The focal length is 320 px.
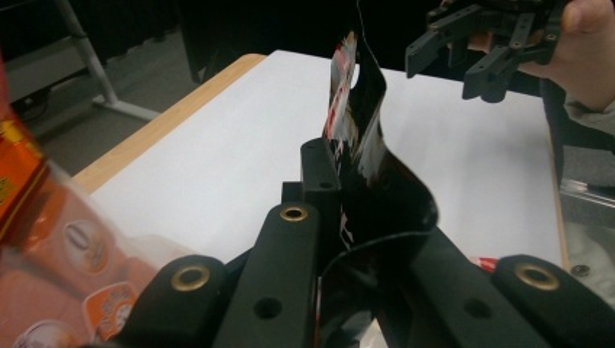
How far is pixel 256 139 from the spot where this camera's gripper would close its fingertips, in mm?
356

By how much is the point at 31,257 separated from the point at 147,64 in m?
2.239

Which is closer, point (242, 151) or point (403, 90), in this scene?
point (242, 151)

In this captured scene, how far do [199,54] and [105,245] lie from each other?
146.3 centimetres

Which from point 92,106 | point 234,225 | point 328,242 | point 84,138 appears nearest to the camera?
point 328,242

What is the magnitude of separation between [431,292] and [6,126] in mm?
238

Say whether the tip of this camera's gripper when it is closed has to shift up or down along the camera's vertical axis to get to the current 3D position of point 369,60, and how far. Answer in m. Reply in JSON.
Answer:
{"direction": "up", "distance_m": 0.024}

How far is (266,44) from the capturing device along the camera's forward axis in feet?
4.069

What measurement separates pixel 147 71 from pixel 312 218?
2242 mm

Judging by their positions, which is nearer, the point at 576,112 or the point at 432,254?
the point at 432,254

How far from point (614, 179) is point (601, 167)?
7.5cm

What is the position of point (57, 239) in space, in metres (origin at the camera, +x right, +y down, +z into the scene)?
(-0.137, 0.036, 0.170)

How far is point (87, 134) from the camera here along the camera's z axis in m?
1.538

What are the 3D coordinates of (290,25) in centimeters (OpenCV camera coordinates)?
(-5.9, -52.7, 111.1)

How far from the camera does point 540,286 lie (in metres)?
0.056

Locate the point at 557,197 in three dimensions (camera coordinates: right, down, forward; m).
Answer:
(0.296, 0.028, 0.369)

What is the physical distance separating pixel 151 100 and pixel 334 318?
189.4 centimetres

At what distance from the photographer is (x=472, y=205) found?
14.19 inches

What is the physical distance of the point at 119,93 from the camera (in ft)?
5.806

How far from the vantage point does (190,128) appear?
0.475 metres

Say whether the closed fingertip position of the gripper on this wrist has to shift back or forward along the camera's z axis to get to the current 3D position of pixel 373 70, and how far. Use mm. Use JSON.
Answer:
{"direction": "back", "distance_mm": 31}

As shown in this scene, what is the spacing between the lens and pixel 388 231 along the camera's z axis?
0.069 m

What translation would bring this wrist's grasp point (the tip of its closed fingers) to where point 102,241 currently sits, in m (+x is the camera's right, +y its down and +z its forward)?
(-0.139, 0.049, 0.097)

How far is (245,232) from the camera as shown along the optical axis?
0.337 m

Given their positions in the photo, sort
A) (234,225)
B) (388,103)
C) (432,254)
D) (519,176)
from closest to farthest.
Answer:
(432,254), (234,225), (519,176), (388,103)

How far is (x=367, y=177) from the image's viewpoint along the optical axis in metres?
0.075

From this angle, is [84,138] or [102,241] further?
[84,138]
